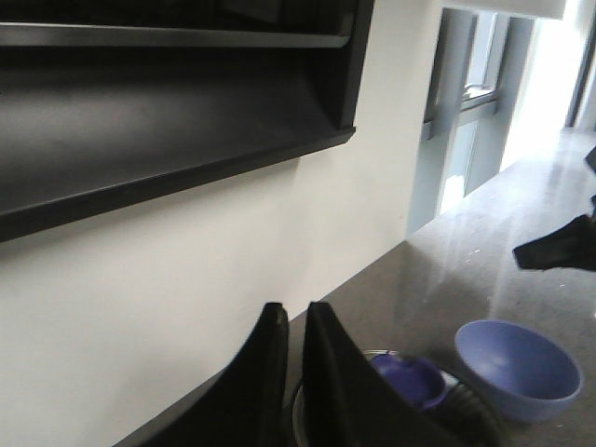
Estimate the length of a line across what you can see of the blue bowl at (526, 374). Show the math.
Physical span ≈ 15.3 cm
Edge pixels: (473, 321), (562, 410)
Span in the image = √((562 − 473)² + (410 − 321)²) = 126 px
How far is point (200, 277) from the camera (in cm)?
52.9
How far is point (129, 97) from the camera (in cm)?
35.3
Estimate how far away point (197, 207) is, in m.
0.49
